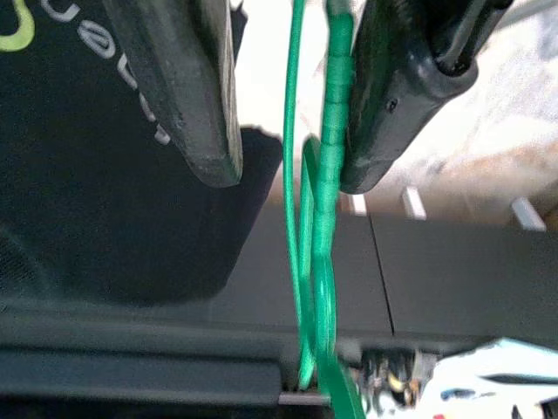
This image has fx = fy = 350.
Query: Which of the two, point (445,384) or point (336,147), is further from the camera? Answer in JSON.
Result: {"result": "point (445,384)"}
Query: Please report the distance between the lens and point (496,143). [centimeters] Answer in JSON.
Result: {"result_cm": 100.7}
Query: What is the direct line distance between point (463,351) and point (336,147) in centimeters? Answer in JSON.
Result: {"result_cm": 82.6}
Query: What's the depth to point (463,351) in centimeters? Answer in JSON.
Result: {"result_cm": 74.3}
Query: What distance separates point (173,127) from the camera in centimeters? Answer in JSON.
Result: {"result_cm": 6.7}
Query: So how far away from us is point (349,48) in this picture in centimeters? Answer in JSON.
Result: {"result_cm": 7.0}
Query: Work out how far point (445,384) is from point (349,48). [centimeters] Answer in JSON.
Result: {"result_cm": 93.5}
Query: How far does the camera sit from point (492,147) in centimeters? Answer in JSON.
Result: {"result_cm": 101.7}
